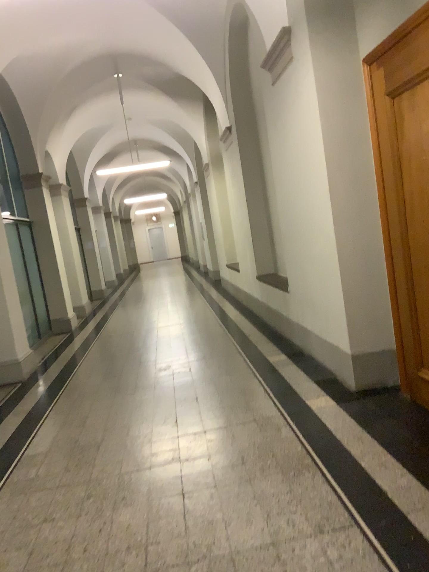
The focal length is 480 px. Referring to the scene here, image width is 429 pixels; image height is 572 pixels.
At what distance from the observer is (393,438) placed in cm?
304

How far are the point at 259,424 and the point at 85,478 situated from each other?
1.28 metres

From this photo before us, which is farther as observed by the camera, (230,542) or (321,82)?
(321,82)

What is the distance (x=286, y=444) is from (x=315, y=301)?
5.49 feet

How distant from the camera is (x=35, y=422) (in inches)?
172

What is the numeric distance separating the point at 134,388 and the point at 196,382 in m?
0.65

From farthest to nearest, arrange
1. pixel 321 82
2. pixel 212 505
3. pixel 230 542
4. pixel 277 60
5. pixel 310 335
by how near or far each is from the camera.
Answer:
pixel 310 335
pixel 277 60
pixel 321 82
pixel 212 505
pixel 230 542

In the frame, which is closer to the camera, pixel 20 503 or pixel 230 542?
pixel 230 542

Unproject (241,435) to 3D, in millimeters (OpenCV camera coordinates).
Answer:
(199, 1113, 3400)

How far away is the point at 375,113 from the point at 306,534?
8.77 ft

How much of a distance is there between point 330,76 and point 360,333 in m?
2.04

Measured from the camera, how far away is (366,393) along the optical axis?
12.7 feet

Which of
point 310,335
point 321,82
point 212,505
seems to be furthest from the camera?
point 310,335

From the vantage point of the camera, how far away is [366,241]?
3.80m

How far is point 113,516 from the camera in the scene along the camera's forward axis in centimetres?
263

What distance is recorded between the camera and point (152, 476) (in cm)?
302

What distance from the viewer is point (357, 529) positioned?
2215 mm

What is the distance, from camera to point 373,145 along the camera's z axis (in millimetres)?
3412

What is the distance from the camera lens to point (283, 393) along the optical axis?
160 inches

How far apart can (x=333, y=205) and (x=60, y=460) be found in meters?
2.83

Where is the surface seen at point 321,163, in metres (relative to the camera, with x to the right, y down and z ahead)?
(0.86, -0.92, 3.77)

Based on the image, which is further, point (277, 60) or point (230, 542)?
point (277, 60)

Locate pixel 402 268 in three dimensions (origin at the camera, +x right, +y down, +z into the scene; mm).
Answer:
(1335, -82, 3371)
